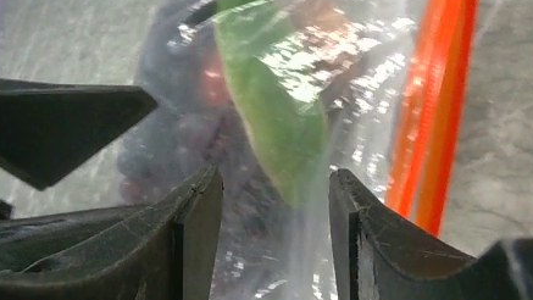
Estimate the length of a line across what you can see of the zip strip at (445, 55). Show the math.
Real span ≈ 2.2 cm
Edges: (415, 50), (470, 60)
Span in pixels = √((470 - 415)² + (60 - 50)²) = 56 px
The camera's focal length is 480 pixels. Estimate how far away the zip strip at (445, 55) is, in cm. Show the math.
Depth = focal length · real span / span in pixels = 480 · 2.2 / 56 = 18.9 cm
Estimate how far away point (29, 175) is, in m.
0.229
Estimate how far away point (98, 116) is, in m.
0.224
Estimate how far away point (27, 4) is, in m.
0.631
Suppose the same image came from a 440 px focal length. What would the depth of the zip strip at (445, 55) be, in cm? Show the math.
Depth = focal length · real span / span in pixels = 440 · 2.2 / 56 = 17.3 cm
